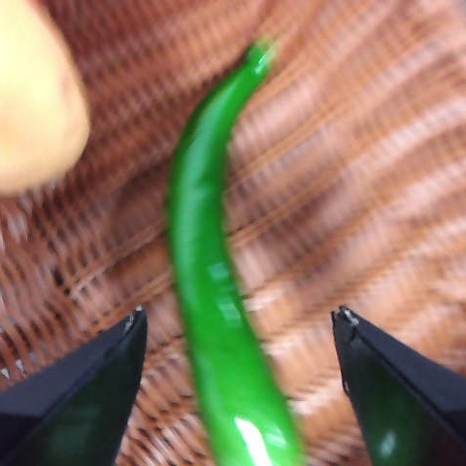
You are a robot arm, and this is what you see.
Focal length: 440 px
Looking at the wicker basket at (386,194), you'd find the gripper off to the left in this shot.
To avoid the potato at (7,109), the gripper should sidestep right.
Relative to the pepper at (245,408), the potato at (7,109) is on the left in the image.
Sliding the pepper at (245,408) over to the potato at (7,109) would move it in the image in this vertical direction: up.
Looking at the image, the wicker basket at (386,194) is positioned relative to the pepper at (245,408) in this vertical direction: up.
